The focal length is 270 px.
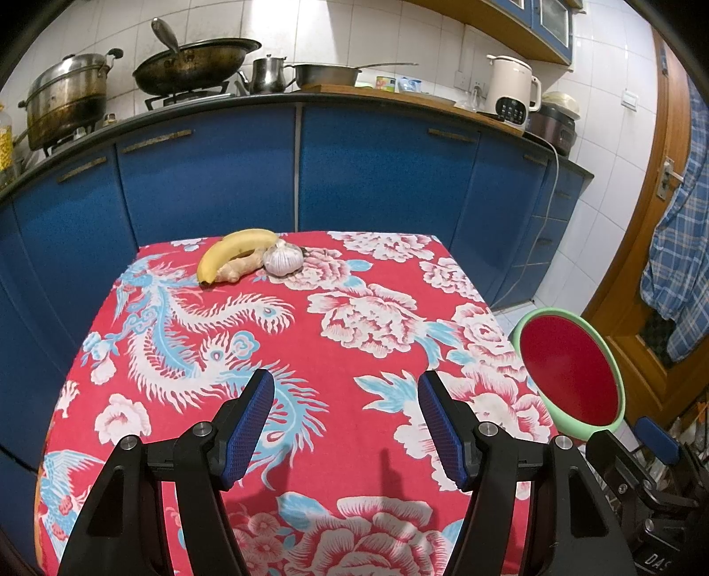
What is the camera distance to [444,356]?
281 mm

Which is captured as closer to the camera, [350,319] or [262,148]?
[350,319]

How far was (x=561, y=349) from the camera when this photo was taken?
1.315 feet

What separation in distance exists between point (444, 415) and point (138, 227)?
0.643 metres

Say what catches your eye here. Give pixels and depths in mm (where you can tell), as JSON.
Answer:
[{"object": "garlic bulb", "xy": [284, 262], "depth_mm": 346}, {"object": "banana", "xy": [231, 253], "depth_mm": 366}, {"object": "kettle", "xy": [512, 89]}, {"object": "red floral cloth", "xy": [355, 319], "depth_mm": 313}]

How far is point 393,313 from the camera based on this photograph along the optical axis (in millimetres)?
326

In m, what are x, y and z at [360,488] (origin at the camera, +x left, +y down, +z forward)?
(-0.009, 0.141, 0.174)

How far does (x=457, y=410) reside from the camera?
8.5 centimetres

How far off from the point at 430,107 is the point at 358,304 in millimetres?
484

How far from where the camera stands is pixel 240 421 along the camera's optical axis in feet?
0.258

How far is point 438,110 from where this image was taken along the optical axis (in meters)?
0.483

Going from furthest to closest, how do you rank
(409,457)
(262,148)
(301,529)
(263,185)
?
(263,185) > (262,148) > (409,457) > (301,529)

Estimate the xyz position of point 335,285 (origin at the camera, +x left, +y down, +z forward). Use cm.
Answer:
(1.7, -2.3, 35.9)

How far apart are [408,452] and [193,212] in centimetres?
56.7

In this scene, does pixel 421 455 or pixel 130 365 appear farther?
pixel 130 365

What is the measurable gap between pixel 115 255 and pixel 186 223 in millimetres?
204

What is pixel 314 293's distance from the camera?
343 mm

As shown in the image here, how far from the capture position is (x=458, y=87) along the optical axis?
881mm
